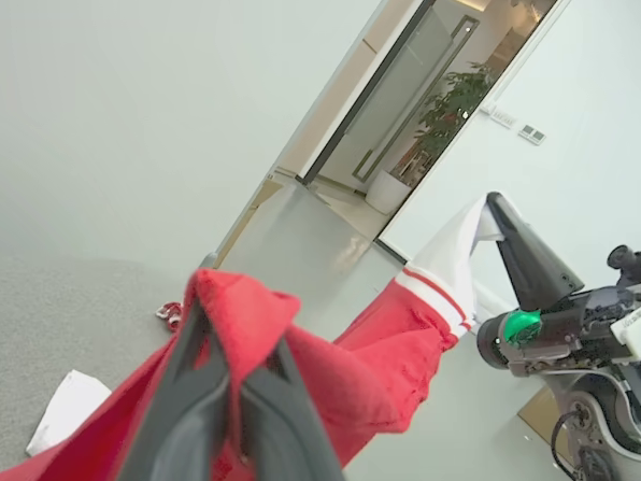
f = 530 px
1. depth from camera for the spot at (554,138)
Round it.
3.4 m
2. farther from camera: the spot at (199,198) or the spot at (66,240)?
The spot at (199,198)
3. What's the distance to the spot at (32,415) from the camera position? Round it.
0.4 m
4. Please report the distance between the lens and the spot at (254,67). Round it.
1.1 m
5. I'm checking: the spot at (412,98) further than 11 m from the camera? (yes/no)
No
